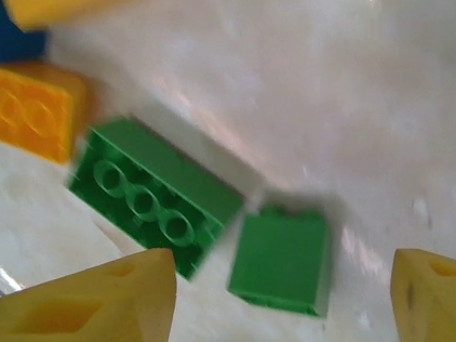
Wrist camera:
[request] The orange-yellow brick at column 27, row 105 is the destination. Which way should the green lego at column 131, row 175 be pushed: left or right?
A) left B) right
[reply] A) left
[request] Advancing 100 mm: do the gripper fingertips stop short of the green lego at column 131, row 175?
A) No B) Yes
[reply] A) No
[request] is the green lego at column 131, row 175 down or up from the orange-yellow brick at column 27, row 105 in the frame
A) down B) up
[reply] A) down
